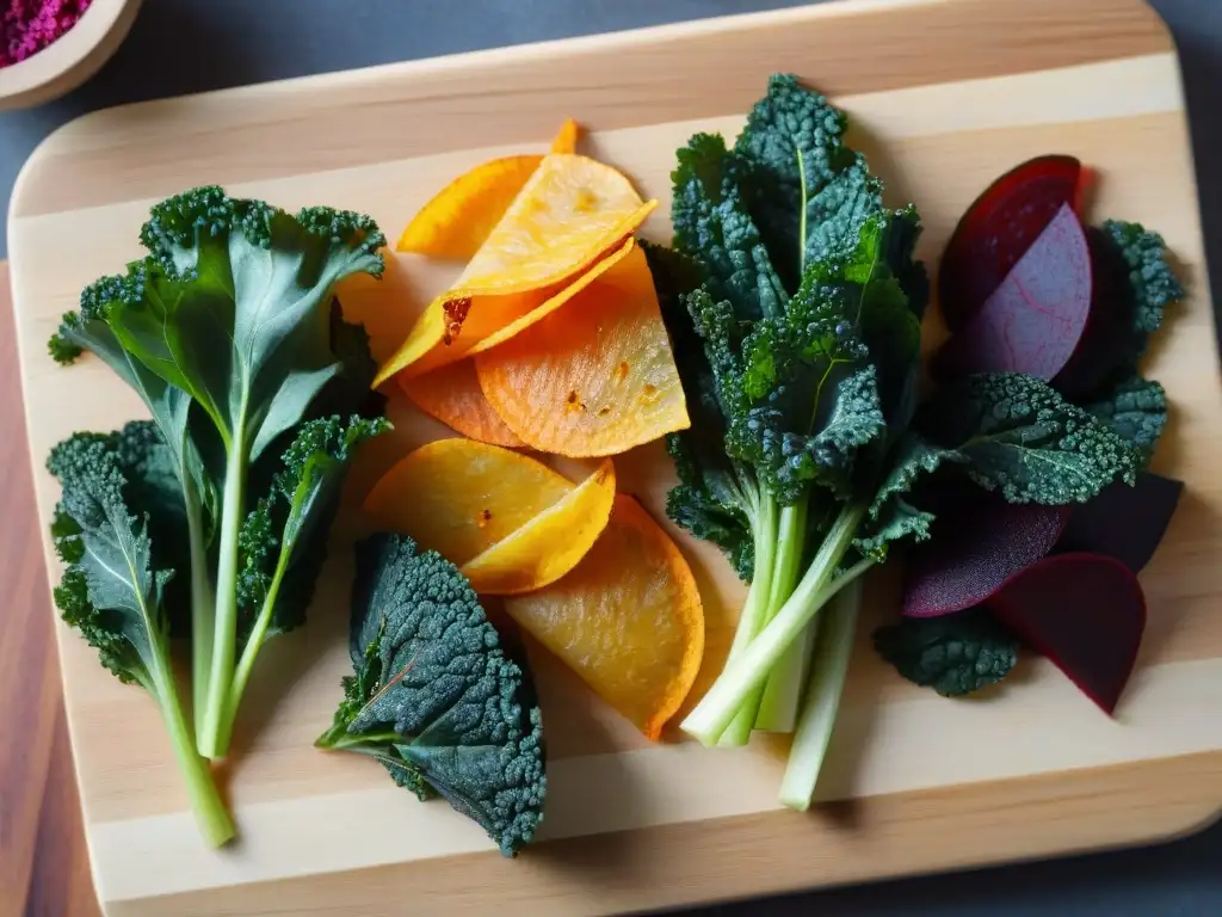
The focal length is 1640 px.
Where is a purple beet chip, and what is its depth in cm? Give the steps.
Pixel: (1030, 309)
Opposite edges: (957, 375), (1085, 232)
Apparent span = sqrt((1085 - 957)^2 + (375 - 232)^2) = 192 px
Physical span: about 6.1 cm
Depth = focal length * physical span / apparent span = 1640 * 6.1 / 192 = 52.1 cm
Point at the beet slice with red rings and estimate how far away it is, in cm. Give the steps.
Pixel: (1003, 233)
Opposite edges: (940, 308), (1066, 155)
Apparent span = sqrt((1066 - 940)^2 + (308 - 155)^2) = 198 px
Physical span: about 6.3 cm
Depth = focal length * physical span / apparent span = 1640 * 6.3 / 198 = 52.2 cm
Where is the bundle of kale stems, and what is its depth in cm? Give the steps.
Pixel: (825, 406)
Opposite edges: (795, 82), (807, 804)
Apparent span = sqrt((807 - 795)^2 + (804 - 82)^2) = 722 px
Physical span: about 21.8 cm
Depth = focal length * physical span / apparent span = 1640 * 21.8 / 722 = 49.5 cm
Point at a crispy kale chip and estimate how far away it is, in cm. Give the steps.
Pixel: (439, 694)
Opposite edges: (363, 542), (517, 850)
Apparent span = sqrt((517 - 363)^2 + (850 - 542)^2) = 344 px
Physical span: about 10.4 cm
Depth = focal length * physical span / apparent span = 1640 * 10.4 / 344 = 49.6 cm
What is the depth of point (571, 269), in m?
0.50
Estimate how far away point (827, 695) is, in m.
0.51
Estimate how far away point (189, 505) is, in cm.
51.5
